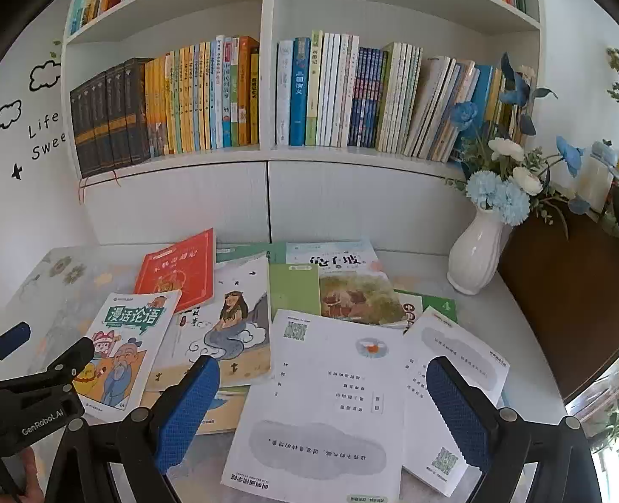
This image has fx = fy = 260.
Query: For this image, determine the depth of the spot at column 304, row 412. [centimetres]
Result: 22.6 centimetres.
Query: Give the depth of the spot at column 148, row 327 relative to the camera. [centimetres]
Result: 30.6 centimetres.
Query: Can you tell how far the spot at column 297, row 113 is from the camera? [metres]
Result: 0.429 metres.
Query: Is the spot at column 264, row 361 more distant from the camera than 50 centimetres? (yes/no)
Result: No.
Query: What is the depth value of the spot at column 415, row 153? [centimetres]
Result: 45.4 centimetres.
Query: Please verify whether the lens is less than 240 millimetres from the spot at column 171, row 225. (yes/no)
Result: No.
